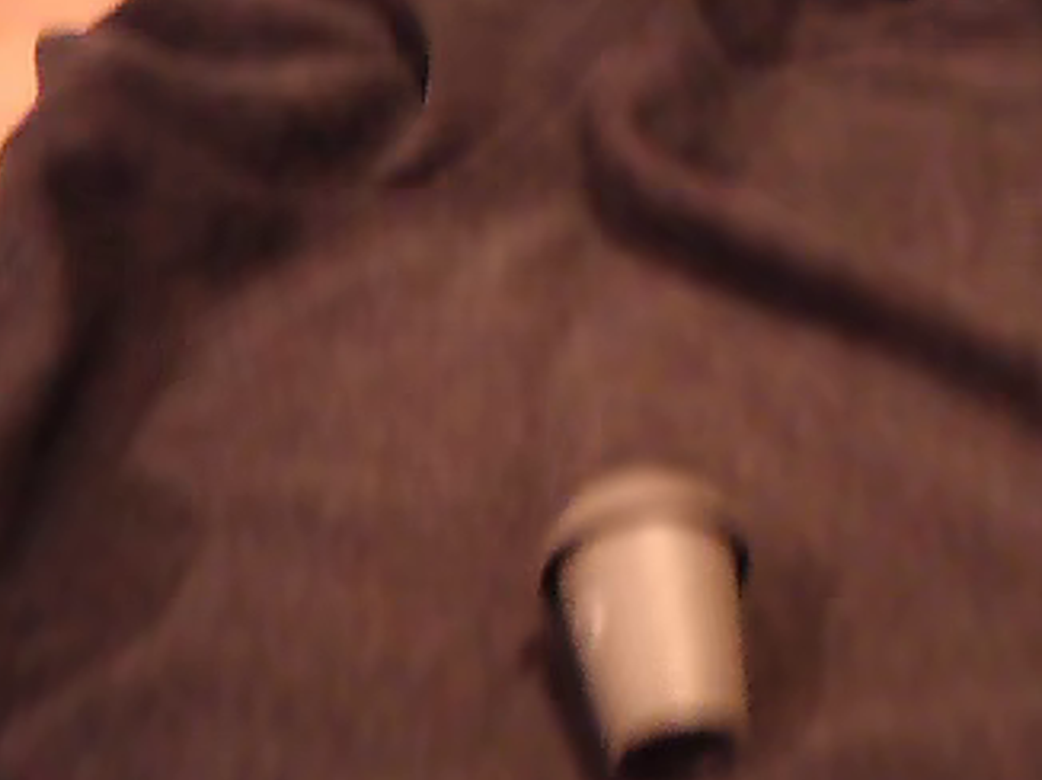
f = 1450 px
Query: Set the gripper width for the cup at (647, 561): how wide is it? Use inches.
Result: 1.1 in
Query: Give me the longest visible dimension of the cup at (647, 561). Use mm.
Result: 47 mm
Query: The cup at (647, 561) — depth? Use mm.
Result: 223 mm
